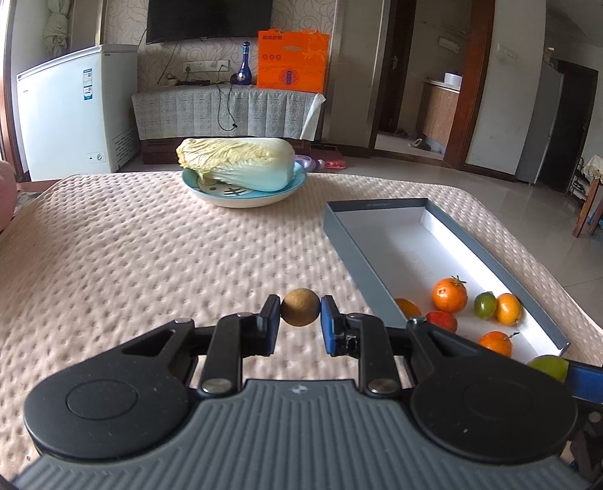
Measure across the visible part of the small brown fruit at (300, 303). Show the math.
True size ≈ 2.0 cm
Opposite edges: (299, 326), (301, 288)
Size in the image = √((301 - 299)² + (326 - 288)²) = 38 px
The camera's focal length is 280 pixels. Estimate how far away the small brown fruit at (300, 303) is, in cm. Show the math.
Distance = focal length × true size / size in the image = 280 × 2.0 / 38 = 14.7 cm
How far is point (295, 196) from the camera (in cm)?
44.8
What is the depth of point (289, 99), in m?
1.53
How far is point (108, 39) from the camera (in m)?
1.40
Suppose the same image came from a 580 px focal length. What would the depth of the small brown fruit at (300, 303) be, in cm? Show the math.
Distance = focal length × true size / size in the image = 580 × 2.0 / 38 = 30.5 cm
